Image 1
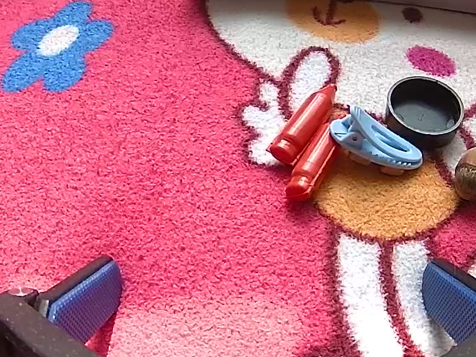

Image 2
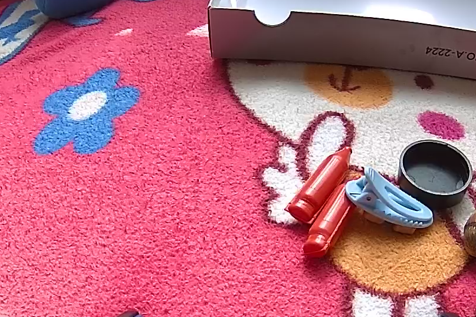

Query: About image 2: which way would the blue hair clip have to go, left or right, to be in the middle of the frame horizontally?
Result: left
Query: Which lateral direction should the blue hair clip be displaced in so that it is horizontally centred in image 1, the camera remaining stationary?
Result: left
